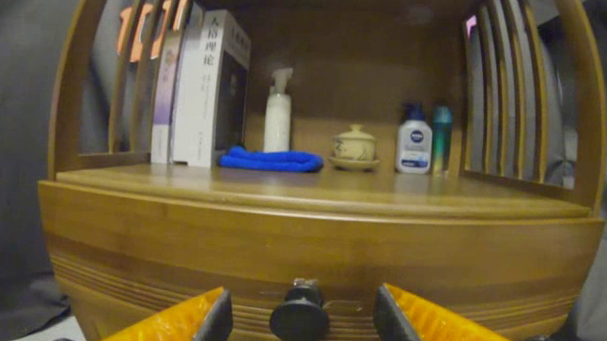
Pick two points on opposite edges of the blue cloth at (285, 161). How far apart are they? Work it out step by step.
True size ~ 14.2 cm
Endpoints: (221, 156), (322, 165)
Size in pixels = sqrt((322 - 221)**2 + (165 - 156)**2) = 101 px
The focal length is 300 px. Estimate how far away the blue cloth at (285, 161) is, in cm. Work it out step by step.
Depth = focal length * true size / size in pixels = 300 * 14.2 / 101 = 42.2 cm
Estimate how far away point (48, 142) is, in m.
0.222
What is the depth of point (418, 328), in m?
0.101
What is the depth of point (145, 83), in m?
0.383
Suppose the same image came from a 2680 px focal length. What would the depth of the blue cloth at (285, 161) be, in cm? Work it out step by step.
Depth = focal length * true size / size in pixels = 2680 * 14.2 / 101 = 376.8 cm
